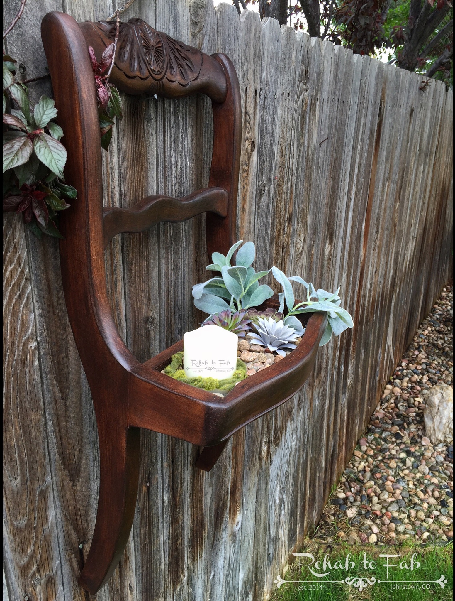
- Could you tell me whether the curved chair leg @ (113, 503) would fit into a gap 4 centimetres wide? Reply YES or NO.
- NO.
- Let's figure out how wide the dark stained wood chair frame is. In centimeters, please.
- Roughly 37.0 centimetres.
- Please tell me the depth of the white pillar candle as seen from the camera. In centimeters, please.
- Roughly 107.7 centimetres.
- The dark stained wood chair frame length? In centimeters, please.
- Roughly 78.0 centimetres.
- What's the grasp width for the white pillar candle? In centimeters, please.
- Roughly 7.4 centimetres.
- Depth reading at the carved floral wood detail? In centimeters, please.
- Roughly 108.8 centimetres.
